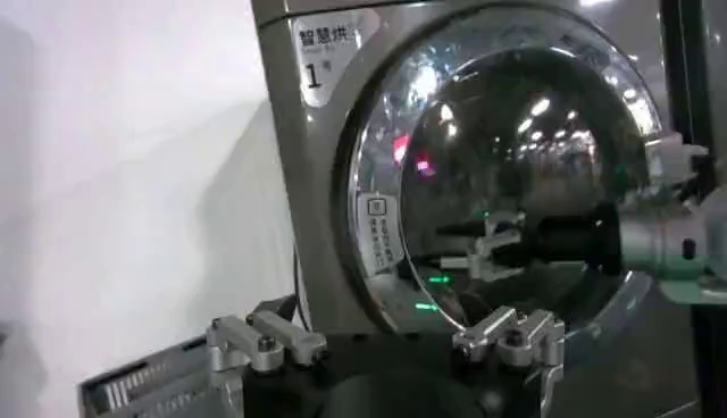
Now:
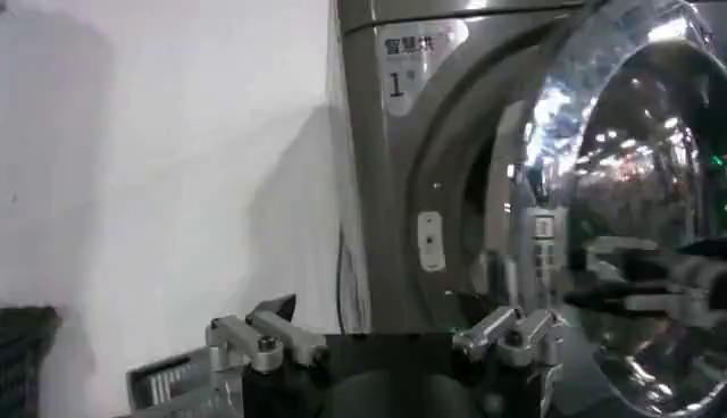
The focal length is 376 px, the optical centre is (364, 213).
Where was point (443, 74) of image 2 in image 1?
[358, 64]
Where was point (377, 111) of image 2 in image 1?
[298, 104]
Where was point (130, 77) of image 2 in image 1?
[59, 75]
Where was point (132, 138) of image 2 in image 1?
[67, 139]
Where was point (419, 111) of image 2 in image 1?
[338, 102]
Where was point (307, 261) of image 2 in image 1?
[263, 255]
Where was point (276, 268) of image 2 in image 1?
[232, 264]
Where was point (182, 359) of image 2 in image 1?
[138, 365]
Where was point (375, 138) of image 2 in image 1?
[296, 129]
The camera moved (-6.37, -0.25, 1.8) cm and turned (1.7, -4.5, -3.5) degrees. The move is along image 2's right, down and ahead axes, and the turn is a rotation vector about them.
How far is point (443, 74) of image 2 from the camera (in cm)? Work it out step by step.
Same point in image 1: (358, 64)
Lens distortion: small
Corrected for the turn = (358, 64) rotated by (-1.7, 4.5, 3.5) degrees = (396, 77)
Shift in x = 396 - 443 = -47 px
Pixels from centre = 396 - 364 = 32 px
Depth = (focal length * move right - pixels from centre * move ahead) / shift = (376 * (-6.37) - 32 * 1.8) / (-47) = (-2395.12 - 57.6) / (-47) = -2452.72 / (-47) = 52.2 cm
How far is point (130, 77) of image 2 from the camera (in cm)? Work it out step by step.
Same point in image 1: (59, 75)
Lens distortion: small
Corrected for the turn = (59, 75) rotated by (-1.7, 4.5, 3.5) degrees = (116, 79)
Shift in x = 116 - 130 = -14 px
Pixels from centre = 116 - 364 = -248 px
Depth = (focal length * move right - pixels from centre * move ahead) / shift = (376 * (-6.37) - (-248) * 1.8) / (-14) = (-2395.12 - (-446.4)) / (-14) = -1948.72 / (-14) = 139.2 cm
